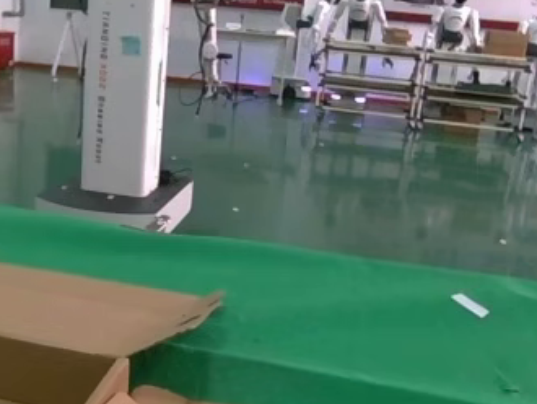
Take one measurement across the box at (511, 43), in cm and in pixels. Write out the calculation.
True size ≈ 34.9 cm
Opposite edges: (486, 42), (526, 45)
Size in pixels = √((526 - 486)² + (45 - 42)²) = 40 px
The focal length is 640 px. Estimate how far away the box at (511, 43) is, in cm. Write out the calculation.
Depth = focal length · true size / size in pixels = 640 · 34.9 / 40 = 558.4 cm
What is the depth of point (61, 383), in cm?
45.3
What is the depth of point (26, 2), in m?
7.03
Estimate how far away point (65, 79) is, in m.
6.82
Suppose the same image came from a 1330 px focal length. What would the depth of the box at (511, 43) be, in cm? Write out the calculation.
Depth = focal length · true size / size in pixels = 1330 · 34.9 / 40 = 1160.4 cm
